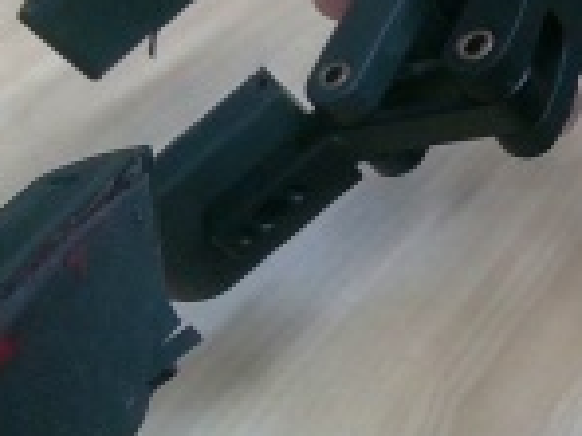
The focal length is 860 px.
> Is pixel column 438, row 261 farther from the camera than pixel column 230, row 37? Write 1 for yes and 0 for no.
0
> Which is the more distant of pixel column 210, row 245 and pixel column 49, row 202? Answer in a sentence.
Between pixel column 210, row 245 and pixel column 49, row 202, the one lying at greater depth is pixel column 210, row 245.
> Depth estimate for pixel column 29, row 5, please. Measure in cm. Answer in a sentence.
The estimated depth of pixel column 29, row 5 from the camera is 19.1 cm.
> Next, the distance between pixel column 438, row 261 and pixel column 210, row 245. Measure in cm. Answer in a sentence.
The distance from pixel column 438, row 261 to pixel column 210, row 245 is 14.2 cm.
> Not the pixel distance, the real one: how far is pixel column 560, row 33 from pixel column 147, row 115 (cm)? Answer in a sentence.
The Euclidean distance from pixel column 560, row 33 to pixel column 147, row 115 measures 19.2 cm.
> Looking at this photo, is pixel column 560, row 33 or pixel column 147, row 115 farther from where the picture was taken? Answer in a sentence.
Of pixel column 560, row 33 and pixel column 147, row 115, the one with the larger depth is pixel column 147, row 115.
> In the actual world, pixel column 49, row 202 is how far from pixel column 230, row 37 (cm)? Answer in a sentence.
In the real scene, pixel column 49, row 202 and pixel column 230, row 37 are separated by 24.1 cm, point to point.
